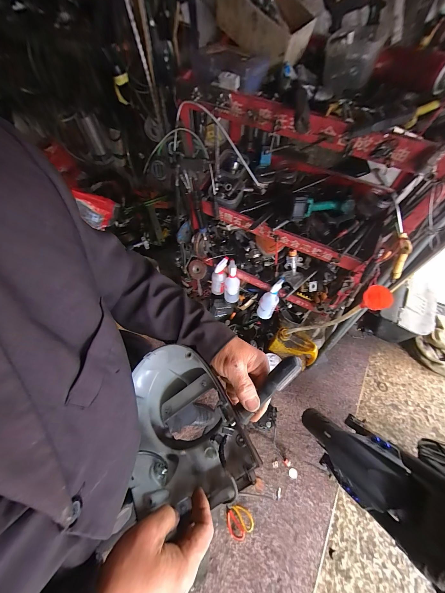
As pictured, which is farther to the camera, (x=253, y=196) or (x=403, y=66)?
(x=253, y=196)

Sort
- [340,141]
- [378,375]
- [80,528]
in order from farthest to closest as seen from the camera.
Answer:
1. [378,375]
2. [340,141]
3. [80,528]

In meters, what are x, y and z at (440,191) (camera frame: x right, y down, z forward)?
(0.455, -0.220, 0.494)

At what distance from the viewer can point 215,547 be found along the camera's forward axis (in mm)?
977

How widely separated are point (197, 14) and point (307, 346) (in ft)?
3.972

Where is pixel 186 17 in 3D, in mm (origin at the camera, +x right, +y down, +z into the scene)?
(-107, -829, 698)

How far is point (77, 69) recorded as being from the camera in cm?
104.0

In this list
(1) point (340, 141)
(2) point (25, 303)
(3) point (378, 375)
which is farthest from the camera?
(3) point (378, 375)

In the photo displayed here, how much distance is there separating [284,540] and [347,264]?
1159 millimetres

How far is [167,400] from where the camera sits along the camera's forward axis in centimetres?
37.6

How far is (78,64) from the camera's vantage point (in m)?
1.026

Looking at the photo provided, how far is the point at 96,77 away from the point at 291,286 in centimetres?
125.9

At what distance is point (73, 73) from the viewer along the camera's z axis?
105.4 cm

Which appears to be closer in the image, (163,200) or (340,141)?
(340,141)

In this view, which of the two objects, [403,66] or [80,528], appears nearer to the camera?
[80,528]

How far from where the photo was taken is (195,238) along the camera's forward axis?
0.966 metres

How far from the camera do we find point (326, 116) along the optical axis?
50.7 cm

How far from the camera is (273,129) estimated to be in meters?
0.565

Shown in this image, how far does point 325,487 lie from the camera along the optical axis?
1079 millimetres

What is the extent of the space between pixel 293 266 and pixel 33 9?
1.408m

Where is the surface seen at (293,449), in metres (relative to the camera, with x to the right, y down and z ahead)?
(0.346, 0.740, 1.147)

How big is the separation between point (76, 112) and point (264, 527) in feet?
6.473

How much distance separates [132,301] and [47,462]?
0.680 feet
